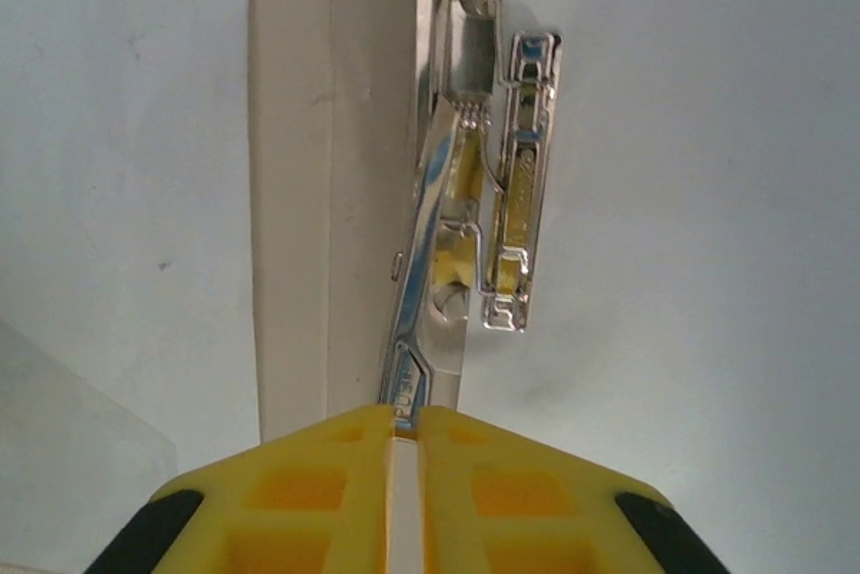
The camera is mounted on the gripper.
Question: If a crop box centered on the metal clip at (495,216) were slid until it was centered on the open folder at (289,102), would it slide left or right?
Answer: left

Question: A curtain drawn across the picture starting from the left side would cover which first, the metal clip at (495,216) or the open folder at (289,102)?
Answer: the open folder

